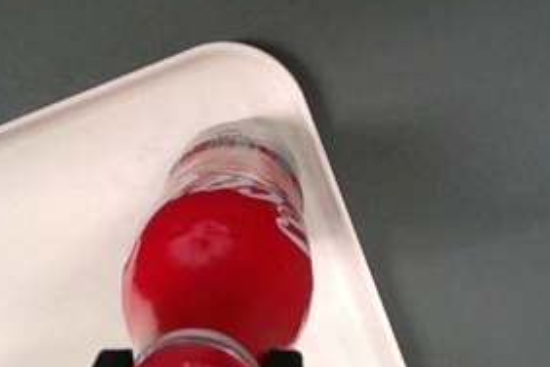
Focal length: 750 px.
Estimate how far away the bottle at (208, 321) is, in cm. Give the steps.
True span ≈ 4.3 cm
Endpoints: (125, 317), (300, 326)
Span in the image = √((300 − 125)² + (326 − 317)²) = 175 px
Depth = focal length × true span ÷ span in the image = 750 × 4.3 ÷ 175 = 18.4 cm
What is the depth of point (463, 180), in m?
0.31
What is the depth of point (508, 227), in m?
0.31
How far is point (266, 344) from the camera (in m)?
0.17
